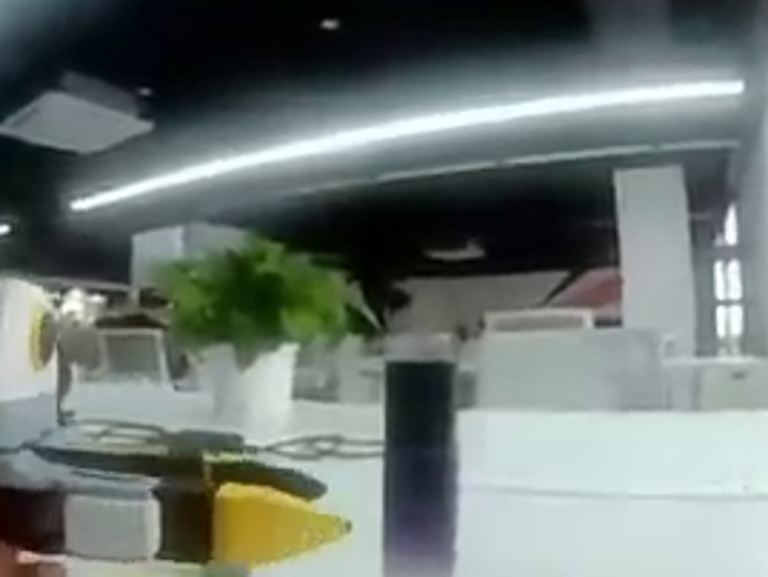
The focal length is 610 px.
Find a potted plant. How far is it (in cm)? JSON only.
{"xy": [258, 298], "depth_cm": 93.0}
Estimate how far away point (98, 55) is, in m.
3.16
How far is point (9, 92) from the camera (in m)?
3.39
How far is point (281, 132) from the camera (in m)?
4.19
